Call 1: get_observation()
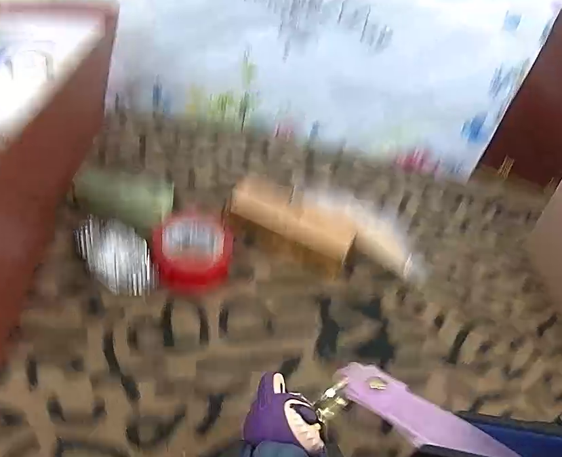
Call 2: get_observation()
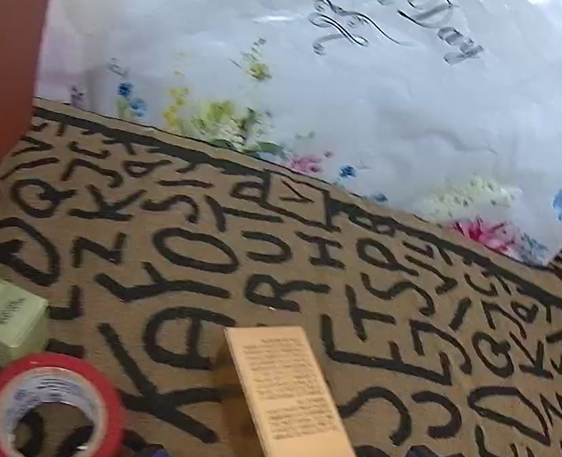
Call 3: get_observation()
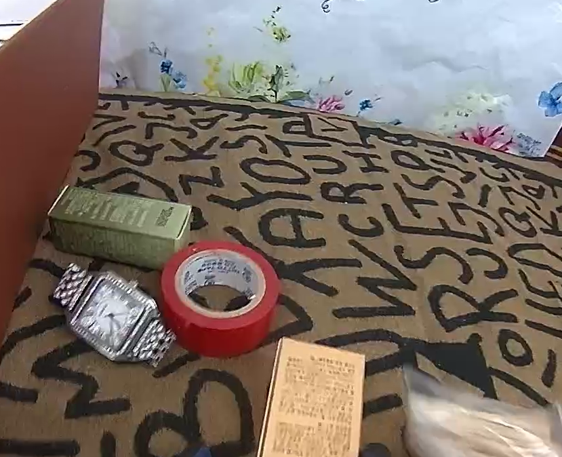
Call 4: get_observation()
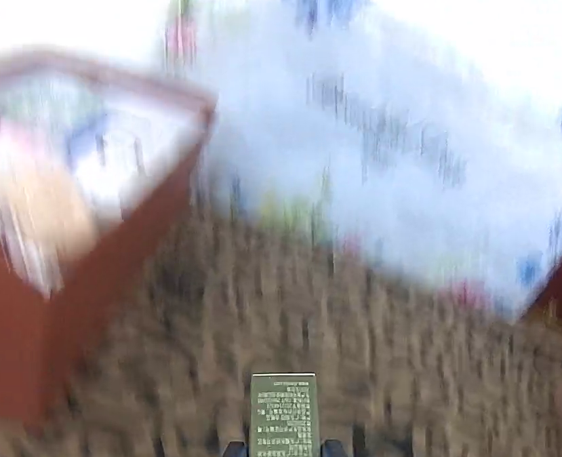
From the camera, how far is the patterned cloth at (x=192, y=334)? 33 cm.
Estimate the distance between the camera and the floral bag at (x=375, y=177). 51 cm.
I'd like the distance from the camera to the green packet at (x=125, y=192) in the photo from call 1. 30 cm.
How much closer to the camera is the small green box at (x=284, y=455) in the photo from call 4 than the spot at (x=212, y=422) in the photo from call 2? 4 cm.
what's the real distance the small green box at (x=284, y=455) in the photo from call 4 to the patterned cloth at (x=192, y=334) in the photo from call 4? 20 cm.
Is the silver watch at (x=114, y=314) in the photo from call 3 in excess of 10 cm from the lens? Yep.
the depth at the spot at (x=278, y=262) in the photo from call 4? 44 cm.
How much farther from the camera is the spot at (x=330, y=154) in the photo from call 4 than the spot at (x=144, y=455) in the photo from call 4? 27 cm.
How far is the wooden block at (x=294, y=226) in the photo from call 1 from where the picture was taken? 32 cm.
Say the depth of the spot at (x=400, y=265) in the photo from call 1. 35 cm.
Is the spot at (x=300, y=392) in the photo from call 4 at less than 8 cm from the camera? Nope.
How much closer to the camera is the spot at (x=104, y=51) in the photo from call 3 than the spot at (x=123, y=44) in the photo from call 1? 8 cm.
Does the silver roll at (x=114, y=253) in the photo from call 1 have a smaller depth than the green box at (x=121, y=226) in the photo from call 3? Nope.
